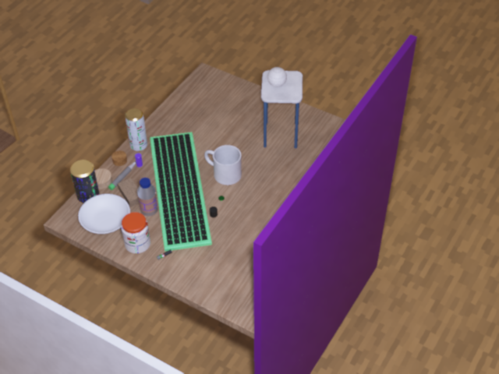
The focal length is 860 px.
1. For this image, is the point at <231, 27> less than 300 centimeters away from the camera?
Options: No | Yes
No
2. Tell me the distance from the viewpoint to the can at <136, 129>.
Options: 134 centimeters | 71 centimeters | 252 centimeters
252 centimeters
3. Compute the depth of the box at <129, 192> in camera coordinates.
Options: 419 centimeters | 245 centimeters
245 centimeters
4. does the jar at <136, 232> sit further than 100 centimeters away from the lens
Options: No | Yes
Yes
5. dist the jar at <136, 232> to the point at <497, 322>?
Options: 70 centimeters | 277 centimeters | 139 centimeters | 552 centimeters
139 centimeters
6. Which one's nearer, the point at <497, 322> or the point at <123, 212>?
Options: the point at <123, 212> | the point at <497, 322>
the point at <123, 212>
